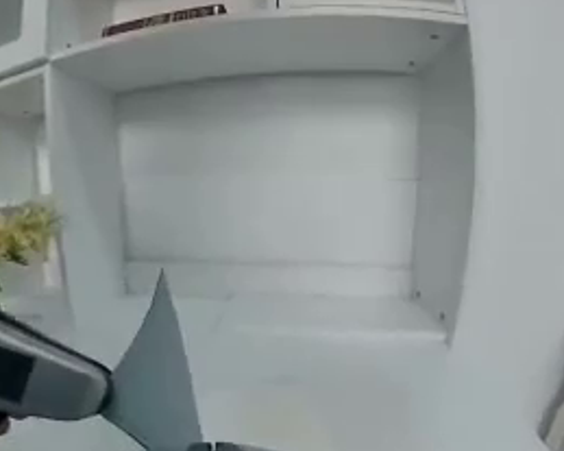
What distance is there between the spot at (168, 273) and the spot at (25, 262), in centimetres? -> 37.2 cm
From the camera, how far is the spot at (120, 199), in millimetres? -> 749 mm
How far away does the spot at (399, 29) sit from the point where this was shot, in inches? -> 20.3 in
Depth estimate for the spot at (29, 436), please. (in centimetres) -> 22.8 cm
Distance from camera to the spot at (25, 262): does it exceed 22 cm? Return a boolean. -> true
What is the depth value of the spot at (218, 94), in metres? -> 0.735 m
